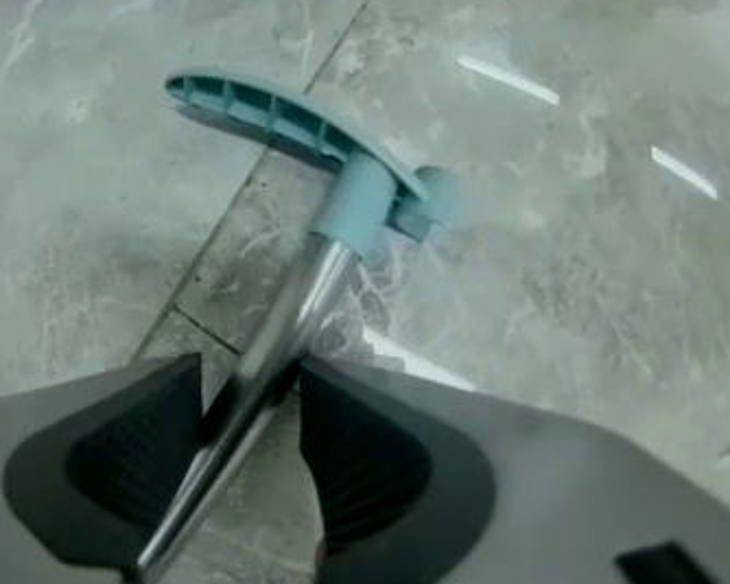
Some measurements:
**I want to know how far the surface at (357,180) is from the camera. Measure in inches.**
I'd estimate 4.8 in.

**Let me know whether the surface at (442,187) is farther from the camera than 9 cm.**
Yes

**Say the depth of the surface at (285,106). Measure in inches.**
Depth: 4.3 in.

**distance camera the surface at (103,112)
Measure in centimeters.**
It's 12.2 cm away.

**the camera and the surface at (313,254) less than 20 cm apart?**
Yes

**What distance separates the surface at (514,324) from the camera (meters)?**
It's roughly 0.132 m from the lens.

